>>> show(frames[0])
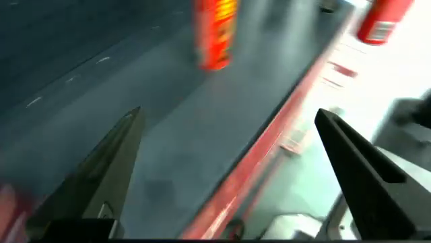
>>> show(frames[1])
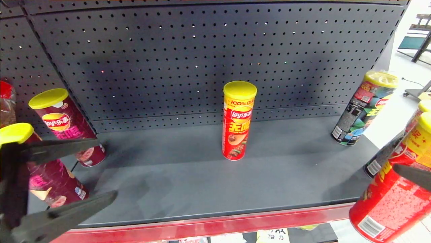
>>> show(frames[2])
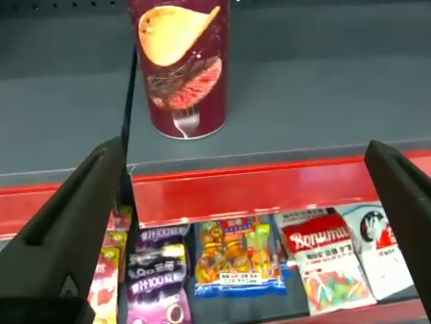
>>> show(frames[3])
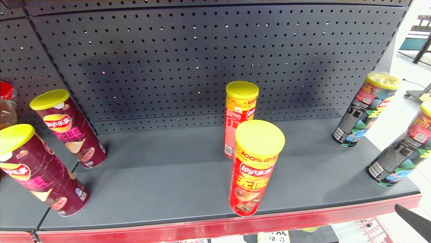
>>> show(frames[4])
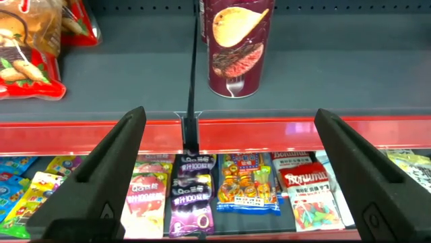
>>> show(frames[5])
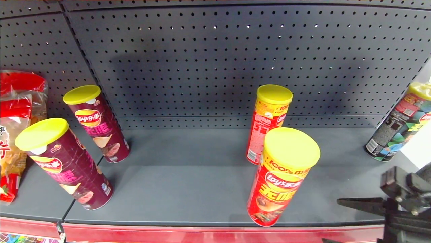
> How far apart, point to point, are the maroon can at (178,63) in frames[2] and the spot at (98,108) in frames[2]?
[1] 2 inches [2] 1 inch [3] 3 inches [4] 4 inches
[4]
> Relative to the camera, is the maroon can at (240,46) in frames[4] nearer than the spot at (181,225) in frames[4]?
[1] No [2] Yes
[2]
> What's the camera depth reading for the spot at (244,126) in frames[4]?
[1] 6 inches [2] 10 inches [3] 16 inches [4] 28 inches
[2]
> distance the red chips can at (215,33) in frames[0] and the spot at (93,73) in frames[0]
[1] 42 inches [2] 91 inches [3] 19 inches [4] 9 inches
[4]
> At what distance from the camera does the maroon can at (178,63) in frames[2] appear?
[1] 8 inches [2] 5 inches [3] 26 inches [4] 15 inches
[1]
